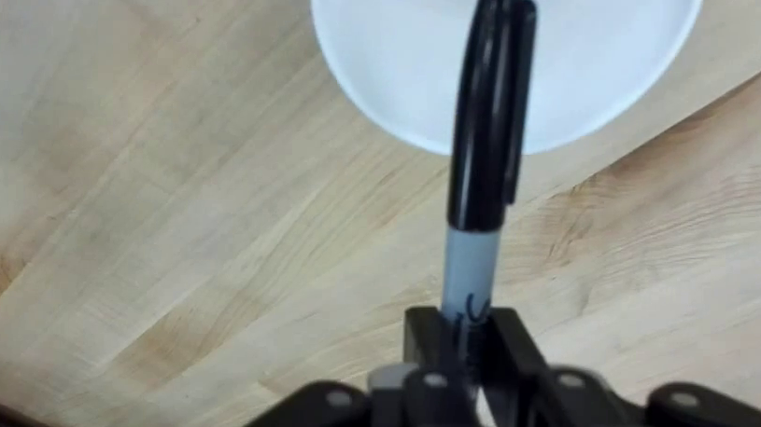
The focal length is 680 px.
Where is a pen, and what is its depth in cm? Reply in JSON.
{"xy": [497, 68], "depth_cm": 13.7}
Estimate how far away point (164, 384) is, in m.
0.499
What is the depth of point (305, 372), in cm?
46.8
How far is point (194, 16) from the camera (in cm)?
28.4
